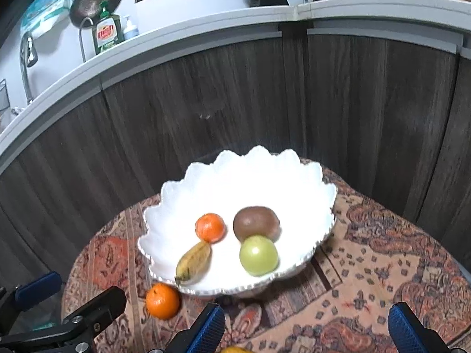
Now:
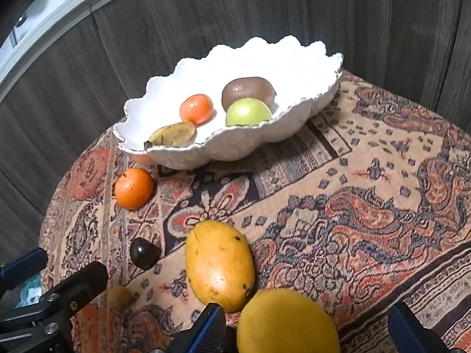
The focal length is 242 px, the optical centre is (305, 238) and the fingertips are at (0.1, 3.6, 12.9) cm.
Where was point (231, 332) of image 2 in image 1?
out of view
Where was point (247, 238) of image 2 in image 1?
out of view
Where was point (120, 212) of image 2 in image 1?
[151, 317]
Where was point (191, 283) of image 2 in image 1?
out of view
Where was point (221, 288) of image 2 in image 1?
out of view
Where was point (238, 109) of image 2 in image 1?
[251, 248]
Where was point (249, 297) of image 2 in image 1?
out of view
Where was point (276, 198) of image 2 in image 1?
[283, 326]
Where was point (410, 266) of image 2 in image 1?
out of view
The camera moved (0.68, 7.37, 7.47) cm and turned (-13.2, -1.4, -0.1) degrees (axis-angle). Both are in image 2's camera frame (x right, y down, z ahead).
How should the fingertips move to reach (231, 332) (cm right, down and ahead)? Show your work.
In image 1: out of view, so can't triangulate
Estimated depth ≈ 14.2 cm
Right of the camera ≈ -4.8 cm
Down from the camera ≈ 6.0 cm
Offset = (right, down, depth) − fingertips = (-4.8, 6.0, 14.2) − (0.1, 3.6, 12.9) = (-4.9, 2.4, 1.3) cm
Between the fingers? no
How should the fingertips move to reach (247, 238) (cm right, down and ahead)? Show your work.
In image 1: out of view, so can't triangulate
Estimated depth ≈ 19.1 cm
Right of the camera = (x − centre x) × depth / focal length = (247 − 305) × 19.1 / 242 = -4.6 cm
Down from the camera = (y − centre y) × depth / focal length = (238 − 238) × 19.1 / 242 = 0.0 cm
Offset = (right, down, depth) − fingertips = (-4.6, 0.0, 19.1) − (0.1, 3.6, 12.9) = (-4.7, -3.6, 6.2) cm
Between the fingers? no
